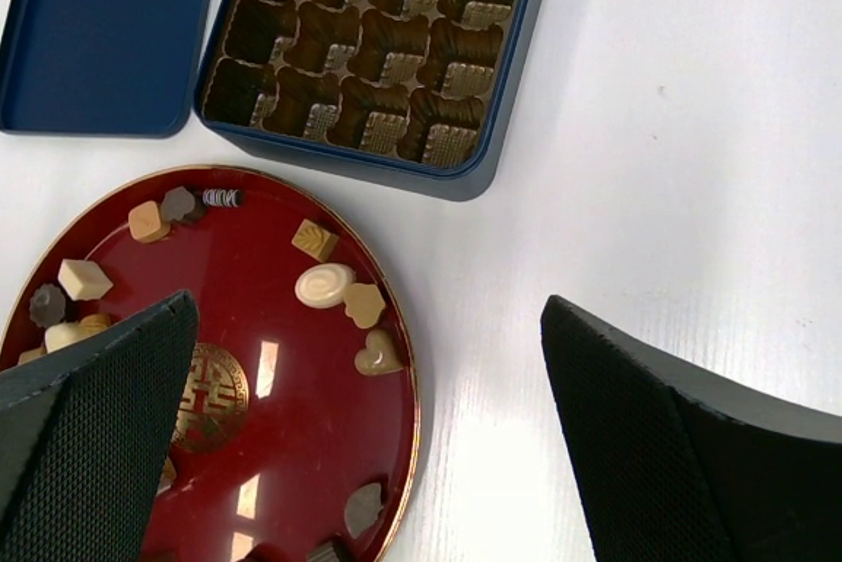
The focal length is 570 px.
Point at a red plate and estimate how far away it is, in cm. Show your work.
Location: (327, 429)
Edge pixels: (98, 203), (380, 555)
Span in the image = sqrt((380 - 98)^2 + (555 - 203)^2) = 451 px
Real span ≈ 29.0 cm
Depth = focal length * real span / span in the image = 570 * 29.0 / 451 = 36.7 cm
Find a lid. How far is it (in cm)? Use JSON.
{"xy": [98, 57], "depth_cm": 45.3}
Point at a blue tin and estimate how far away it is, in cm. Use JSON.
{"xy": [361, 60], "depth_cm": 36.1}
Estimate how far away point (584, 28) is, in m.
0.349
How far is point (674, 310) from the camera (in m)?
0.309
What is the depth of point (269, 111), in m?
0.380
